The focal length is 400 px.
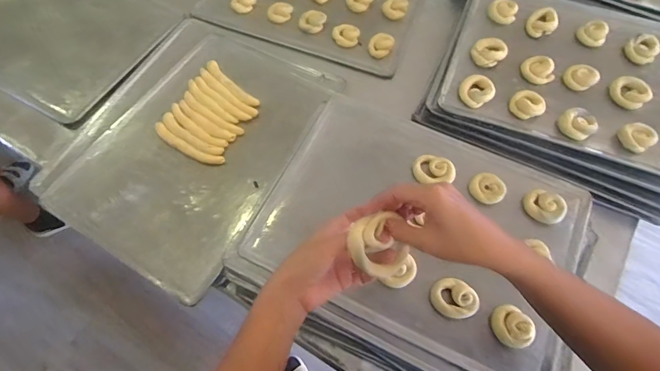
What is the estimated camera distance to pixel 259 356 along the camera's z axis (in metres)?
0.389

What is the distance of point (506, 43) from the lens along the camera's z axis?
0.733 metres

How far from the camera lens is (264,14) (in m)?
0.858

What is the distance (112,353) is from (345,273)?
1.296 m

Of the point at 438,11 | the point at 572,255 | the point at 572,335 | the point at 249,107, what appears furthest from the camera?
the point at 438,11

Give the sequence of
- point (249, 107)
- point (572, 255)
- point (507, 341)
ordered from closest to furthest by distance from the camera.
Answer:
point (507, 341) < point (572, 255) < point (249, 107)

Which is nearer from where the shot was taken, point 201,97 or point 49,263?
point 201,97

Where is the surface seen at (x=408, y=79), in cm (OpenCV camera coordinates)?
(15.6, -20.9, 78.9)

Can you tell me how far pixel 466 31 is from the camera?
0.759 m

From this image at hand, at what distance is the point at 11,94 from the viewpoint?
2.487ft

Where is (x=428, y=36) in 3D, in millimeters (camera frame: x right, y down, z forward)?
(206, -313, 836)

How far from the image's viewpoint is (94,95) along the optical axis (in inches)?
29.60

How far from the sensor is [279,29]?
0.842 meters

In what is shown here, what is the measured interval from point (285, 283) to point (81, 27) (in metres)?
0.784

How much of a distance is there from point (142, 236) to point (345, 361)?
14.42 inches

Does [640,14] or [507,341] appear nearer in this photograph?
[507,341]

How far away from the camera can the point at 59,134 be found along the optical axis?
0.717 m

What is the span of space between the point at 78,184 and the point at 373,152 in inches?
19.54

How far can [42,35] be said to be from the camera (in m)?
0.832

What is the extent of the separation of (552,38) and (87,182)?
2.858 feet

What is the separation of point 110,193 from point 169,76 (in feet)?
0.849

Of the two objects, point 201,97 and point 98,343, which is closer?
point 201,97

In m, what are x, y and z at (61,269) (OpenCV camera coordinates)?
(-0.953, 0.298, 1.422)
